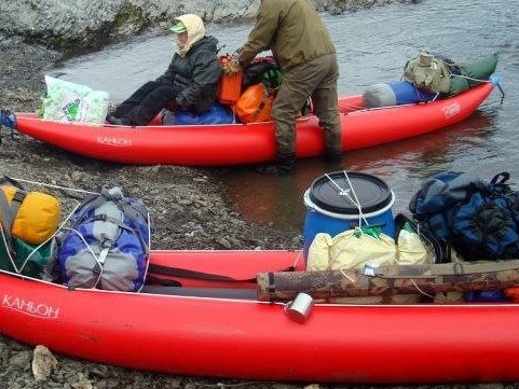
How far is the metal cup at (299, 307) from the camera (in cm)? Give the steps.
Edges: (307, 293), (292, 320)
Real size ≈ 20.8 cm
Size in pixels = √((307 − 292)² + (320 − 293)²) = 31 px
Focal length ≈ 680 px
Depth = focal length × real size ÷ size in pixels = 680 × 20.8 ÷ 31 = 456.3 cm
